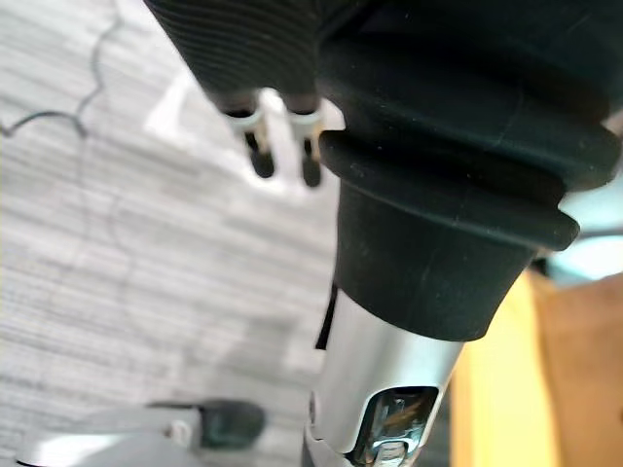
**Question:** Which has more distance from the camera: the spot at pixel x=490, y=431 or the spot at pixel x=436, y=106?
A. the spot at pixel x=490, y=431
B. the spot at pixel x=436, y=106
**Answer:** A

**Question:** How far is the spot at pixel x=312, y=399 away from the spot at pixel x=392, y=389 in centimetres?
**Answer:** 3.0 cm

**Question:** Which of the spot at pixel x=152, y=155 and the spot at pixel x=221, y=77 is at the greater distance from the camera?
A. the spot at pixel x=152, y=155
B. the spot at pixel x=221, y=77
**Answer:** A

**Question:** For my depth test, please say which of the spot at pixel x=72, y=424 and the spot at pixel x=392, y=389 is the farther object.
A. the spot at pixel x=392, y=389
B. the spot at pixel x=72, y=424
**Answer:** B

